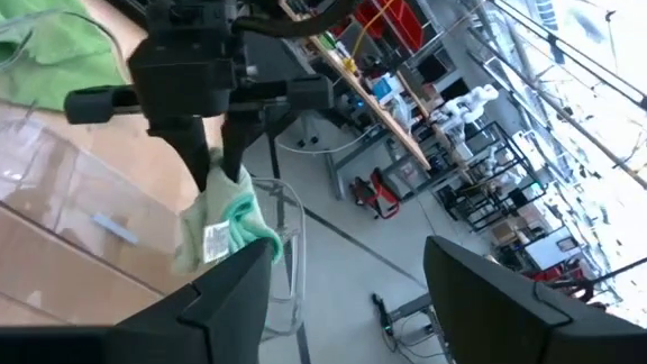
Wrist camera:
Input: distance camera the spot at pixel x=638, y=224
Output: About 4.17 meters
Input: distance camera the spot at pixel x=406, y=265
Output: About 3.47 meters
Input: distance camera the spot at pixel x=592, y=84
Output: About 4.21 meters
